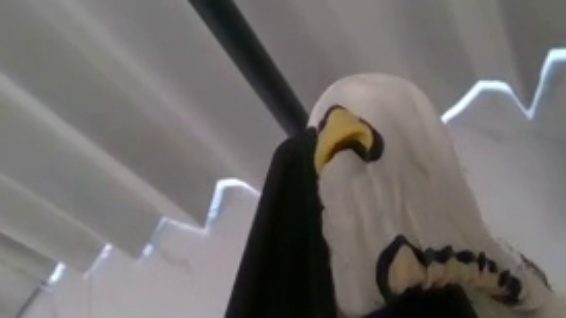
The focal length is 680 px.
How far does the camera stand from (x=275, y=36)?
1172mm

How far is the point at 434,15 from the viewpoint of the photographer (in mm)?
1218

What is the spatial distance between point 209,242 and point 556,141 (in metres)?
0.758

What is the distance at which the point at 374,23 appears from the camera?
1207mm

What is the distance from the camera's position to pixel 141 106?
1269 millimetres

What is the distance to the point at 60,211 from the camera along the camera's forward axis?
142.1 centimetres

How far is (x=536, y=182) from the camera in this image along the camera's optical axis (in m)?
1.283

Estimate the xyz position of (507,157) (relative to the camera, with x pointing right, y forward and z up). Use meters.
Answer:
(0.442, 1.329, 0.001)

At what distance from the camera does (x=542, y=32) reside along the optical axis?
4.232ft

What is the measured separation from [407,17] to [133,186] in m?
0.673

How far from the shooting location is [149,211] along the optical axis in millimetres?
1530

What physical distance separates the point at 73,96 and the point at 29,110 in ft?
0.291

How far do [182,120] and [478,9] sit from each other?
592 millimetres

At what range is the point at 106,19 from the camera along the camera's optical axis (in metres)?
1.085

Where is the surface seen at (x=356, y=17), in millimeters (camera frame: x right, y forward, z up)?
(130, 1192, 250)

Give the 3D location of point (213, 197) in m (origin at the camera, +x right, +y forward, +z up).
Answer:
(-0.158, 1.530, -0.089)

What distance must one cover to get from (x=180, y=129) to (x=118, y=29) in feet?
0.936
